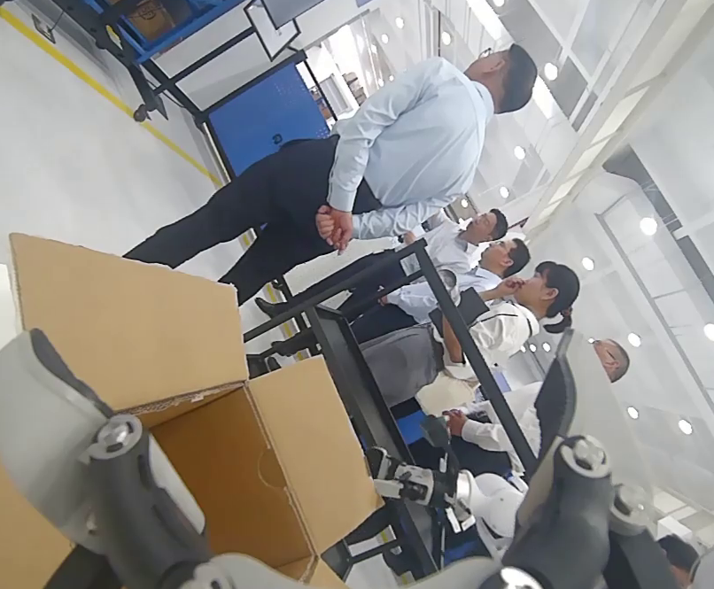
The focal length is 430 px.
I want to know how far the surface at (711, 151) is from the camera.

From the viewpoint of this photo, the surface at (711, 151) is 4491 millimetres away.

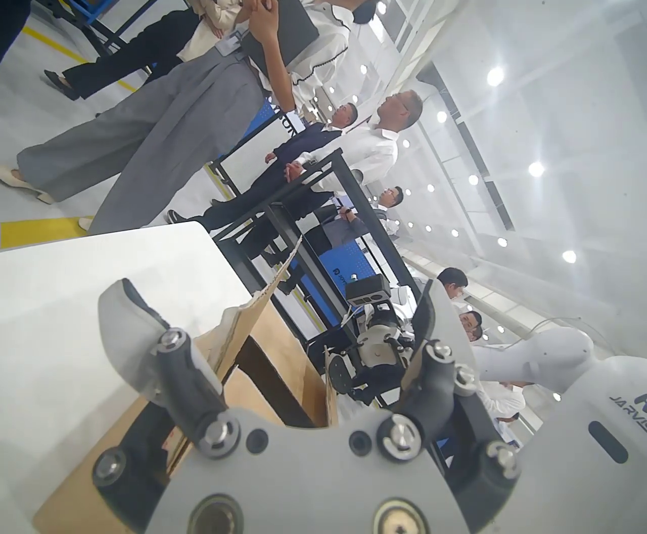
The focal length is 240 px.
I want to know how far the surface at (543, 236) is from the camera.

From the viewpoint of this photo, the surface at (543, 236) is 4469 millimetres away.

